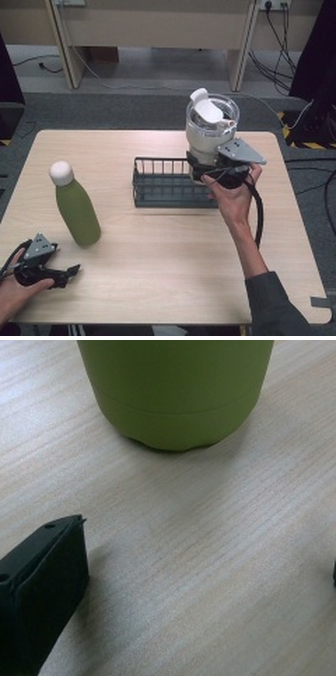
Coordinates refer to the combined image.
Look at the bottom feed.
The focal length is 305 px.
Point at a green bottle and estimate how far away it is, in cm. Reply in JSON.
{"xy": [177, 392], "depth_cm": 9.6}
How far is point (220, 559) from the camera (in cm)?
10.6
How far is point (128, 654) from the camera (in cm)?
9.2
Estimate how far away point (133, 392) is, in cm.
9.9
